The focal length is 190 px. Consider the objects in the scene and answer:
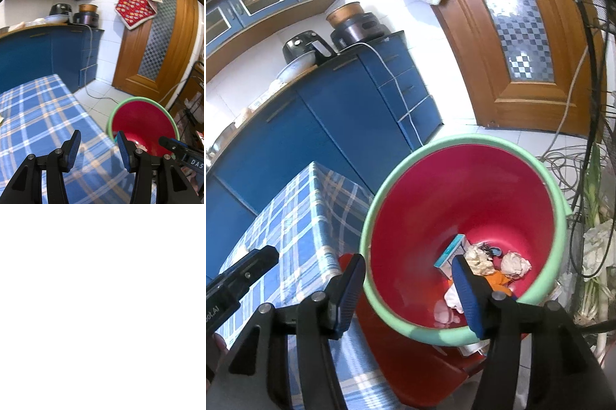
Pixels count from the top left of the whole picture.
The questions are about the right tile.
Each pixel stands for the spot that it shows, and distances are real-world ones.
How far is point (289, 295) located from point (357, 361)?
0.134m

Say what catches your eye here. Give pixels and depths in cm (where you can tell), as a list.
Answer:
- blue plaid table (298,221): 28.7 cm
- small teal-and-white box (451,256)

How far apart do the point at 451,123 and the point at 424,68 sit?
0.464 meters

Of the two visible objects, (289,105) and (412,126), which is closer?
(289,105)

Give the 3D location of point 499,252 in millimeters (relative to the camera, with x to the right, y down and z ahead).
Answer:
(185, 99, 365)

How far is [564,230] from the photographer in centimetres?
12.1

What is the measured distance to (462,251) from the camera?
0.396 m

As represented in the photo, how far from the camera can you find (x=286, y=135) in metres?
0.625

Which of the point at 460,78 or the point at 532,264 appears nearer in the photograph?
the point at 532,264

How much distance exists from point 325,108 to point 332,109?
3.5 cm

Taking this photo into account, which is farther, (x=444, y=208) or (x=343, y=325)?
(x=444, y=208)

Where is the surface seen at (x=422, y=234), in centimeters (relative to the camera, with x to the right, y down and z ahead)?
(2.2, 5.2, 35.0)

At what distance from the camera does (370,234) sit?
0.852 ft

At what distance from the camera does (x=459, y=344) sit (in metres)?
0.115

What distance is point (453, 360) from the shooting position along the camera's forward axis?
0.872 feet

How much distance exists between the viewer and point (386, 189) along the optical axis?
28.0 centimetres

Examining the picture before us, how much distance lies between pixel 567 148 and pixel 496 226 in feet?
2.860

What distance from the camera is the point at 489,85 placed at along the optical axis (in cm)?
87.1
